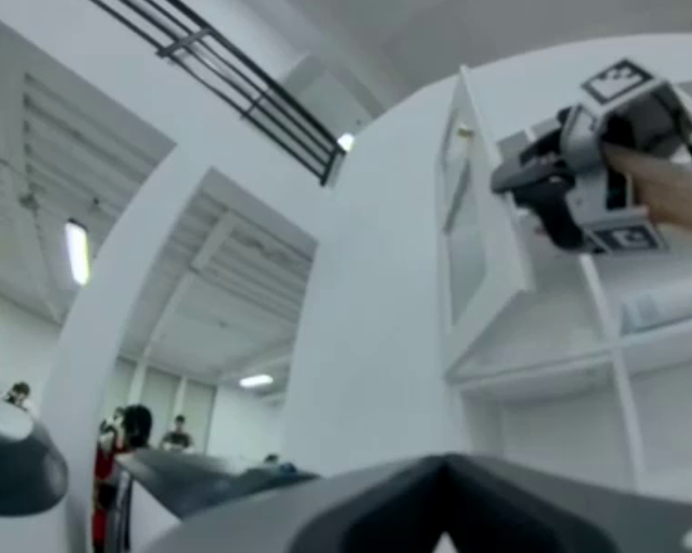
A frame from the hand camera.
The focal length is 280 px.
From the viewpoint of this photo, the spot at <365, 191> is 1785 mm away.
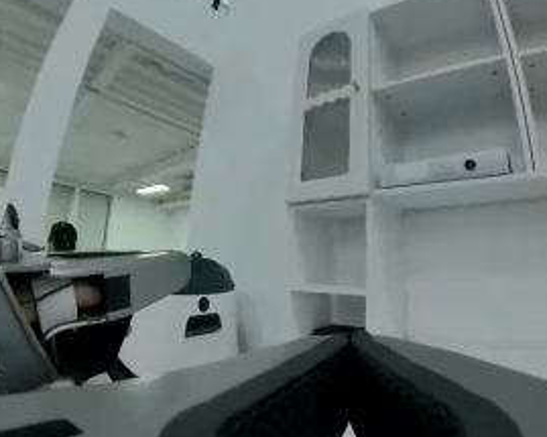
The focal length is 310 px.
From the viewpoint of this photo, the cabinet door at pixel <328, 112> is 909 mm away.
